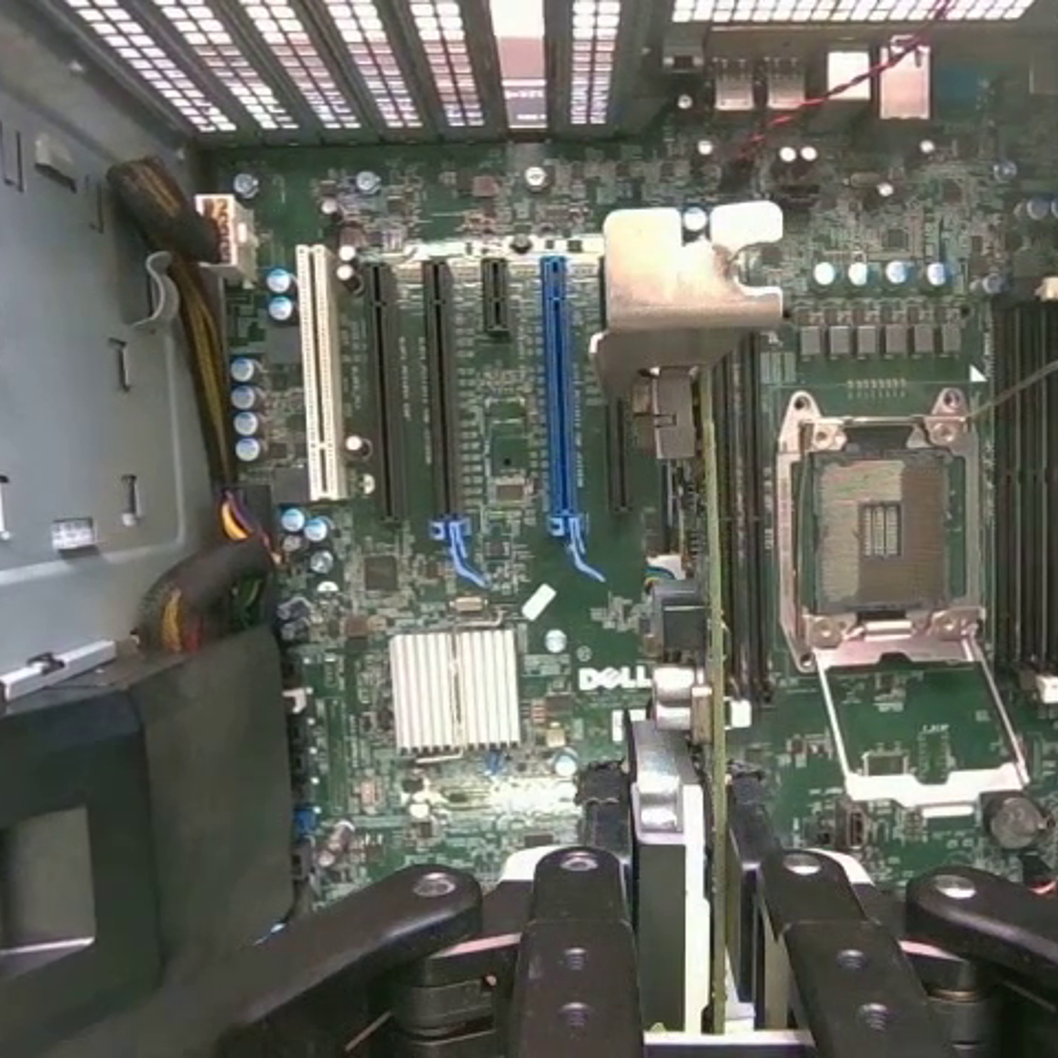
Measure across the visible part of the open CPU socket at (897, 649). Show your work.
Physical span ≈ 13.7 cm
Edge pixels: (863, 416), (921, 811)
Span in the image = √((921 − 863)² + (811 − 416)²) = 399 px
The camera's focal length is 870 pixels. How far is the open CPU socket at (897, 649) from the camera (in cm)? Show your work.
Distance = focal length × physical span ÷ span in the image = 870 × 13.7 ÷ 399 = 29.9 cm
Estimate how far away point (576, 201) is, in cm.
30.6
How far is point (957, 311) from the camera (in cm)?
31.7
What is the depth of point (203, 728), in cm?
22.9
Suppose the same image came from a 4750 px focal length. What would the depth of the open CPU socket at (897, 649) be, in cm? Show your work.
Distance = focal length × physical span ÷ span in the image = 4750 × 13.7 ÷ 399 = 163.1 cm
